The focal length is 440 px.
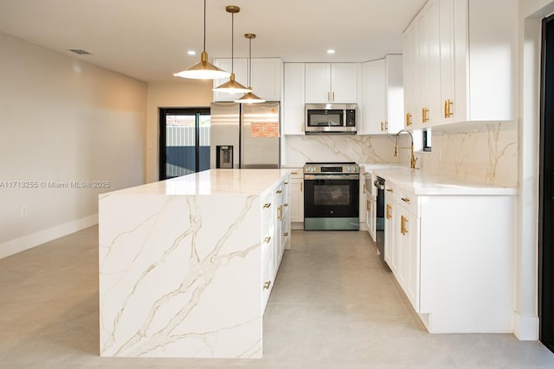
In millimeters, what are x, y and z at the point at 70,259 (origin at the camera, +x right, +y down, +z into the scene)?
(-2090, 754, 4488)

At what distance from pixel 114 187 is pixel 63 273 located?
3.17m

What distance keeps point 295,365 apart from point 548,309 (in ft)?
4.88

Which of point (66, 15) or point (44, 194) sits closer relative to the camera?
point (66, 15)

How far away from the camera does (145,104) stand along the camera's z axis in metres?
8.01

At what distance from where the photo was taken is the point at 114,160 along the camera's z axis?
6970 mm

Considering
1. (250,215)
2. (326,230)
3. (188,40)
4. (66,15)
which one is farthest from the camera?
(326,230)

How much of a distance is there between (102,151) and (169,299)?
15.9ft

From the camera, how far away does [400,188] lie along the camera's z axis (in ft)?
10.6

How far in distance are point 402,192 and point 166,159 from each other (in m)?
5.95

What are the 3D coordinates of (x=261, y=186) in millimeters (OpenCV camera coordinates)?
(-99, 11, 2869)

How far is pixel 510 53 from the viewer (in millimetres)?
2660

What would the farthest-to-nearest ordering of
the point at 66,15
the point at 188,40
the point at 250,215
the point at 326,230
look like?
1. the point at 326,230
2. the point at 188,40
3. the point at 66,15
4. the point at 250,215

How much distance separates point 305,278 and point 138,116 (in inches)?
202

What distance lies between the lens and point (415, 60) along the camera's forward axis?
407 cm

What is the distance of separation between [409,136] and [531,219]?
327 centimetres

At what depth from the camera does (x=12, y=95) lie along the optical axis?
4714 millimetres

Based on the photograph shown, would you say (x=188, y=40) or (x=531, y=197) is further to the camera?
(x=188, y=40)

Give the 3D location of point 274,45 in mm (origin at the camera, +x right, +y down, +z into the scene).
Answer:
(-25, -1619, 5146)

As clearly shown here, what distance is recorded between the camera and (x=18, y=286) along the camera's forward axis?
11.8ft

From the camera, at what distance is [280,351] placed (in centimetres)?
244

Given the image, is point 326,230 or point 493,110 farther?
point 326,230

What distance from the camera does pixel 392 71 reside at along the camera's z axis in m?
5.77
